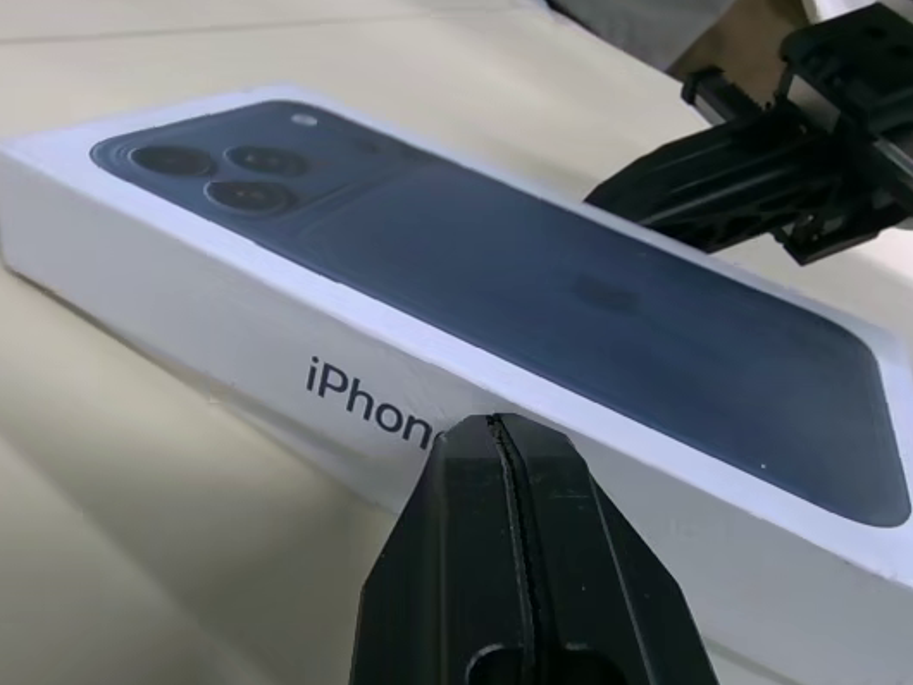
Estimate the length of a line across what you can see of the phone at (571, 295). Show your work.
True size: about 16.1 cm
Opposite edges: (191, 119), (897, 447)
Apparent size = sqrt((897 - 191)^2 + (447 - 119)^2) = 778 px
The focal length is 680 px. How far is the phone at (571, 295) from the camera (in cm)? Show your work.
Depth = focal length * true size / apparent size = 680 * 16.1 / 778 = 14.1 cm
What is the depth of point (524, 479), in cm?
7.6
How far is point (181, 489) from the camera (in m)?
0.114
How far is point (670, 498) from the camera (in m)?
0.094
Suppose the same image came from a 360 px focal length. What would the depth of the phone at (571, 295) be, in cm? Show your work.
Depth = focal length * true size / apparent size = 360 * 16.1 / 778 = 7.4 cm
